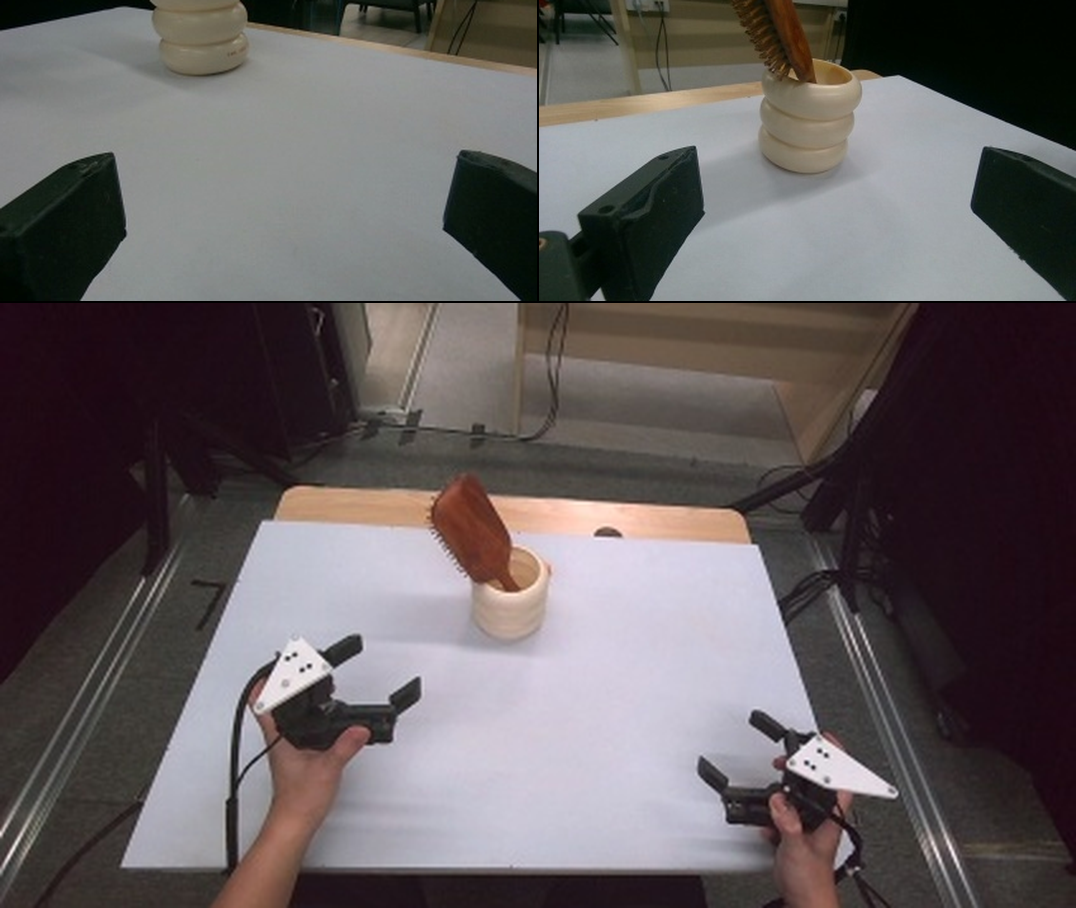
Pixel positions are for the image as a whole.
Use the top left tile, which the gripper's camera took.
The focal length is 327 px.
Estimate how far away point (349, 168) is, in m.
0.220
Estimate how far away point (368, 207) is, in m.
0.190
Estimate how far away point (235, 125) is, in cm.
27.0
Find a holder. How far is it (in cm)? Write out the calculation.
Position in the image: (200, 36)
Endpoints: (157, 33), (243, 33)
Size in pixels = 243 - 157 = 86 px
True size ~ 9.3 cm
Distance = focal length * true size / size in pixels = 327 * 9.3 / 86 = 35.4 cm
